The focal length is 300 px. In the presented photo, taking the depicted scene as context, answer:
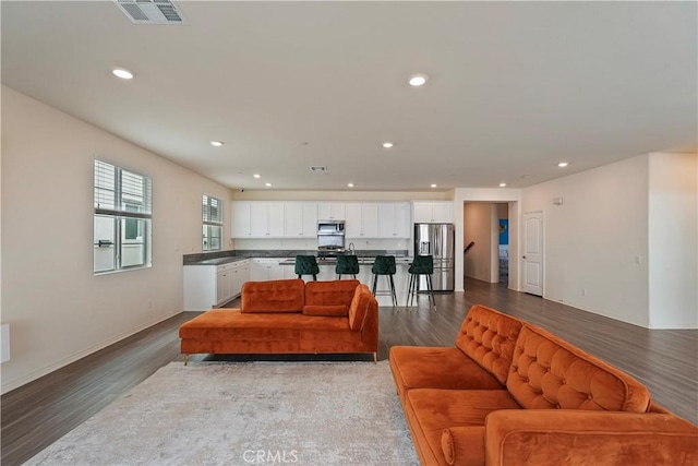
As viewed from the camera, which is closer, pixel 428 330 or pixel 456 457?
pixel 456 457

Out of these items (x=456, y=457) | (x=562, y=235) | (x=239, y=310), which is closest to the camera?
(x=456, y=457)

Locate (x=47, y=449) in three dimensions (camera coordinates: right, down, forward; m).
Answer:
(-1.95, 1.39, 1.93)

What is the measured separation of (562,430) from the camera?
105 cm

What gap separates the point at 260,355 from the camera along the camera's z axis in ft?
11.6

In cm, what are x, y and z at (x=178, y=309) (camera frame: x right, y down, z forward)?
(-305, 136, 534)

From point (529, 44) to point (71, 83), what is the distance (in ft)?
11.8

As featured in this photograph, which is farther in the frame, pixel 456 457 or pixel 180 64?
pixel 180 64

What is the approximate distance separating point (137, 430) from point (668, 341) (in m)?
6.11

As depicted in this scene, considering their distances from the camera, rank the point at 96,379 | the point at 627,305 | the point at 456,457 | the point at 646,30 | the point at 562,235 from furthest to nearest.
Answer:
the point at 562,235 > the point at 627,305 > the point at 96,379 > the point at 646,30 > the point at 456,457

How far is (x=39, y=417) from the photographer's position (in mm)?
2268

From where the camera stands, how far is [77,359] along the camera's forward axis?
3.28 meters

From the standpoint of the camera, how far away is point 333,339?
3.26 m

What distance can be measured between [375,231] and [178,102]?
5.83m

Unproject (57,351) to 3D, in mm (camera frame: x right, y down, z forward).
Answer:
(-2975, 1212, 3049)

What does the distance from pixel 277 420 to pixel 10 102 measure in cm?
355

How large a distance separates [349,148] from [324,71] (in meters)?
2.02

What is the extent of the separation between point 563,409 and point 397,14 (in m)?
2.16

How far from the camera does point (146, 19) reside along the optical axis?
1.77 m

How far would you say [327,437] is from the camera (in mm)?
2062

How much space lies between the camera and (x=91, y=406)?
2.43 metres

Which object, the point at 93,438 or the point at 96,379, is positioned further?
the point at 96,379

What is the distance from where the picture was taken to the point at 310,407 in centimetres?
242
